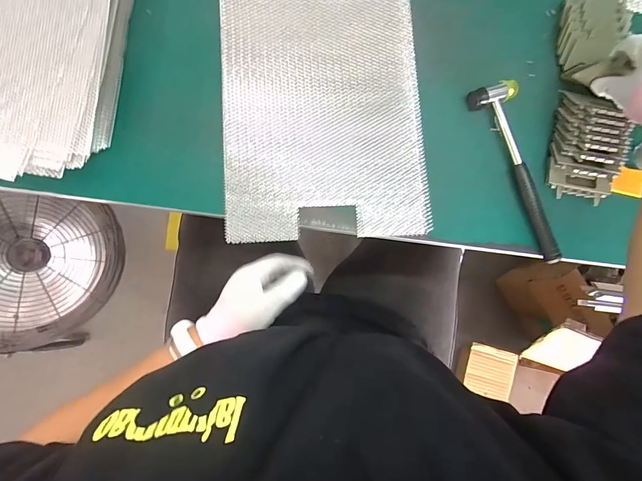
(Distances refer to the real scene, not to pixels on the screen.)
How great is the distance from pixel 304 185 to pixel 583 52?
0.41m

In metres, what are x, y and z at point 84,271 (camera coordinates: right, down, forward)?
(-0.625, 0.083, 0.941)

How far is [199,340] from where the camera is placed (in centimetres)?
38.5

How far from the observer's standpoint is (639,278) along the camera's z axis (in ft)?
1.10

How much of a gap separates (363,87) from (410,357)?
34.0 cm

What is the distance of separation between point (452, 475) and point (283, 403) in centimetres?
12.2

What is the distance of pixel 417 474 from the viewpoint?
0.23 metres

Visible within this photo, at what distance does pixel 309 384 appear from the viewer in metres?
0.29

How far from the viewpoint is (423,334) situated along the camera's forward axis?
0.58m

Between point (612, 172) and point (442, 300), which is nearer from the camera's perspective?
point (612, 172)

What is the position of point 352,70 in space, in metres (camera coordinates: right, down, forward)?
(0.041, -0.223, 0.468)

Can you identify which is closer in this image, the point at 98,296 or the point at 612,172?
the point at 612,172

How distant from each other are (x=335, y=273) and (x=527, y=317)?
809mm

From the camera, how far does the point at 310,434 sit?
250 mm

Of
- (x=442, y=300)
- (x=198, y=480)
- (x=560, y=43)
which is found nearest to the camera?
(x=198, y=480)

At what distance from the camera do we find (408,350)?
0.39 m

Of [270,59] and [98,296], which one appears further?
[98,296]

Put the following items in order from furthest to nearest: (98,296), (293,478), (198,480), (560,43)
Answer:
(98,296)
(560,43)
(293,478)
(198,480)

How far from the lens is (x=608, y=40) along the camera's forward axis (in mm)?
474

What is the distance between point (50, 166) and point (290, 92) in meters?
0.28

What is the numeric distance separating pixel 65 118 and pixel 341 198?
12.44 inches

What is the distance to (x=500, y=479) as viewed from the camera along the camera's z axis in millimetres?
221

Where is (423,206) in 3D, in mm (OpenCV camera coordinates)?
(131, -43, 451)
